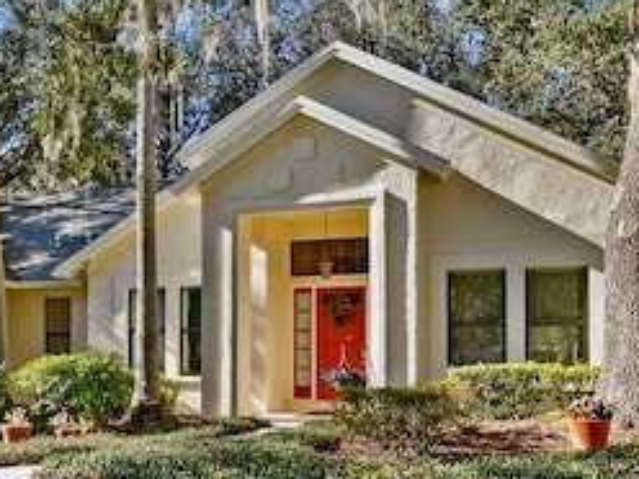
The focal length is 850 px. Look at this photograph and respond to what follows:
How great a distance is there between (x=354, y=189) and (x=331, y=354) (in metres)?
3.05

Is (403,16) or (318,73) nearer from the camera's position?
(318,73)

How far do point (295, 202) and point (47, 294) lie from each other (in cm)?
626

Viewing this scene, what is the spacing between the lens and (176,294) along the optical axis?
48.4 ft

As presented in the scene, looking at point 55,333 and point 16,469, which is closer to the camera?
point 16,469

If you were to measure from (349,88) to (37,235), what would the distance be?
7.81 meters

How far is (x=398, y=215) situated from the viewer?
1256 centimetres

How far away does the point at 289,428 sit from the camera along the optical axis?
1103 cm

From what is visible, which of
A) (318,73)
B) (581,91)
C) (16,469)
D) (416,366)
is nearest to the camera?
(16,469)

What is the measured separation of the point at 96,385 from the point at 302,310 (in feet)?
13.0

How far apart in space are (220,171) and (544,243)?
486 cm

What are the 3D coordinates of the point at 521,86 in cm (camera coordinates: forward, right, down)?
(2314, 491, -376)

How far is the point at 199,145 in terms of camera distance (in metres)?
15.8

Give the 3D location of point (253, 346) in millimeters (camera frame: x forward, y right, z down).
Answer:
(13829, -1105, 1767)

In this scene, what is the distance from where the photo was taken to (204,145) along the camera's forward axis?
15780 millimetres

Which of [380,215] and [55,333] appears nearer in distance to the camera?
[380,215]

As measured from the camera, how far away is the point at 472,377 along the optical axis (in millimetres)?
11985

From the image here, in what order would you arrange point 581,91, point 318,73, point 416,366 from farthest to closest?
point 581,91 → point 318,73 → point 416,366

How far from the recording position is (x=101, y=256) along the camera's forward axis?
15.1m

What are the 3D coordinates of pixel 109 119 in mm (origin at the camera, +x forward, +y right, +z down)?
(13224, -3332, -1884)

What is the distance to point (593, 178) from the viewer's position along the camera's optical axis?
13.0 metres

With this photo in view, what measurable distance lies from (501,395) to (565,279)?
215 centimetres

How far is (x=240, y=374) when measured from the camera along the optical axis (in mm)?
12769
